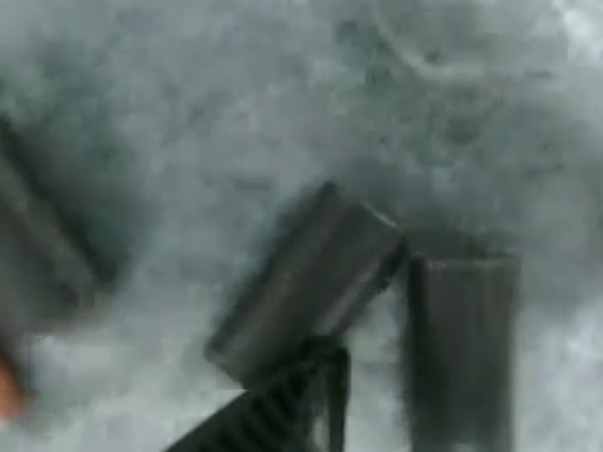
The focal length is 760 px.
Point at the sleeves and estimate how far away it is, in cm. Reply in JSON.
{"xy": [460, 360], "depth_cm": 11.7}
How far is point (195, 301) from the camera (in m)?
0.126
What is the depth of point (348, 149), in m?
0.126
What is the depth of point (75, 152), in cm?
12.3
